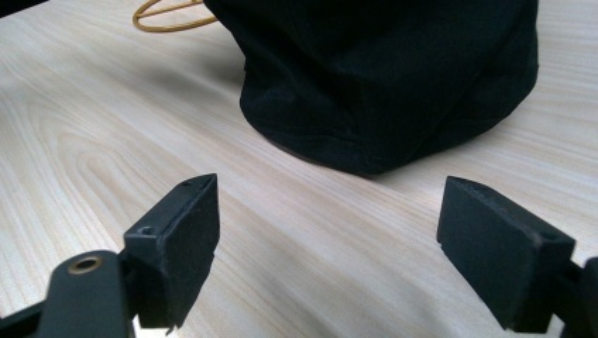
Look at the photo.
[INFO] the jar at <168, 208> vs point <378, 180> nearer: Jar not visible
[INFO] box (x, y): Not visible
[INFO] hat position in the image: <388, 78>
